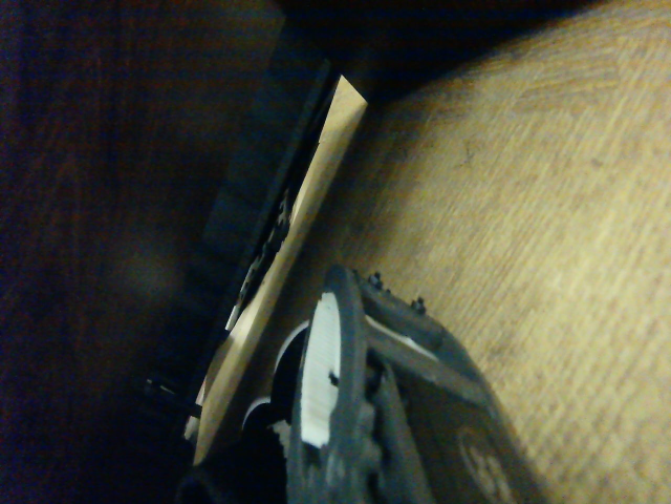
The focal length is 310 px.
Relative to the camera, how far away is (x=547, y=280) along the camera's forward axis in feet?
0.234

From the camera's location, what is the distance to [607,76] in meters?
0.079

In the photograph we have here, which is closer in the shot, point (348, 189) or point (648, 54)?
point (648, 54)

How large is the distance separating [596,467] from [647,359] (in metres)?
0.020

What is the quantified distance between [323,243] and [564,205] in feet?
0.551

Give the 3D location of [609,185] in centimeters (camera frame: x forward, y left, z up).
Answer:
(6.8, -6.3, 0.9)

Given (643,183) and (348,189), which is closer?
(643,183)

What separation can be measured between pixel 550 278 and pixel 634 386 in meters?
0.025

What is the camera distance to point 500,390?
0.072m

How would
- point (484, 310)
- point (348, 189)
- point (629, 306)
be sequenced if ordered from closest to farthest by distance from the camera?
point (629, 306), point (484, 310), point (348, 189)

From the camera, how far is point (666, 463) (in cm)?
4.3

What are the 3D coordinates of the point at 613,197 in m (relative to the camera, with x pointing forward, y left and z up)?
(0.066, -0.062, 0.006)

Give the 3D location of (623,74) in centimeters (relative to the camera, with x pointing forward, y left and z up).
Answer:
(7.5, -7.4, 3.6)

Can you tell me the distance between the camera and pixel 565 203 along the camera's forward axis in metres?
0.075

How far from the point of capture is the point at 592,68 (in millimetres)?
84

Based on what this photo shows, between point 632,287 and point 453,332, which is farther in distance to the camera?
point 453,332

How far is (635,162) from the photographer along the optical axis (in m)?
0.065

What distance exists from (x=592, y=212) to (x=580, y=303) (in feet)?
0.067

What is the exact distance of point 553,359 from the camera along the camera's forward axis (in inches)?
2.52

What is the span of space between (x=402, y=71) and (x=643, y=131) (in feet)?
0.520

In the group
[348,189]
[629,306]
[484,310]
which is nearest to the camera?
[629,306]

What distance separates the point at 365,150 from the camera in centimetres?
23.3

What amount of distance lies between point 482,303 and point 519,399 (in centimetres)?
2.3
